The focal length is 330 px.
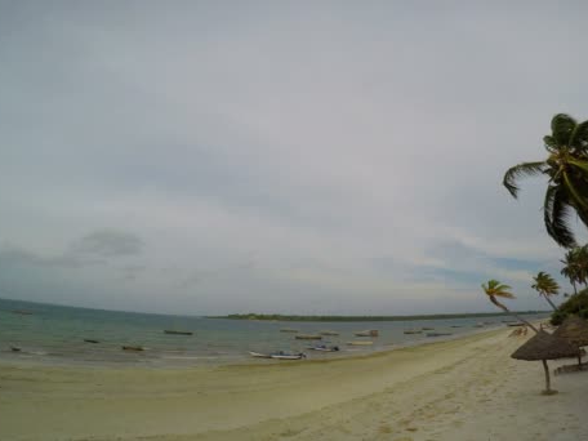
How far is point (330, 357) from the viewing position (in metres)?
30.8

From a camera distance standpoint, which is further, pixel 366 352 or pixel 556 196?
pixel 366 352

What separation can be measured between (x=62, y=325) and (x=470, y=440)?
67.3 m

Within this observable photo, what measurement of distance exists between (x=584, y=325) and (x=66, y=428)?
21.4 meters

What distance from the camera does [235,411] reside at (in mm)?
12594

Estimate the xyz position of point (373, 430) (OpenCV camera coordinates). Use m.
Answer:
(2.39, 6.17, 9.55)

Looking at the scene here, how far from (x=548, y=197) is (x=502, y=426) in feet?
23.8

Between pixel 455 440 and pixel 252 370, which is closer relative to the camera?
pixel 455 440

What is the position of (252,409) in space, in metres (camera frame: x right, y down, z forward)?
(-1.49, 7.21, 12.93)

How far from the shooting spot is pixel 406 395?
546 inches

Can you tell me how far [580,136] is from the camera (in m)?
9.25

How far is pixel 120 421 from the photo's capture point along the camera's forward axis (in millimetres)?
11447

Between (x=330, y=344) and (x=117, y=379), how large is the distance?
112ft

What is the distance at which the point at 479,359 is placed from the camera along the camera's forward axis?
23.0m

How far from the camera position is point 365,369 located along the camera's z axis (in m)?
22.9

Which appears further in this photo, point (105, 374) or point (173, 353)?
point (173, 353)

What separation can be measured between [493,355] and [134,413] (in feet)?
79.7

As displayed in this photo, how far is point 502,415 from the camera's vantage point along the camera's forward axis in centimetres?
891

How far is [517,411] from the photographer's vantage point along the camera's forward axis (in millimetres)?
9009

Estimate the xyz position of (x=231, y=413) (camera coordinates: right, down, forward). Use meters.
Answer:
(-2.17, 7.02, 12.42)

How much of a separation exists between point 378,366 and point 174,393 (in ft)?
48.2

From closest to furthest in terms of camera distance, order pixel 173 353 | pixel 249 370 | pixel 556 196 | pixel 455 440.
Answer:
pixel 455 440
pixel 556 196
pixel 249 370
pixel 173 353

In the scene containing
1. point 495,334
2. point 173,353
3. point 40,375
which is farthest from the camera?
point 495,334
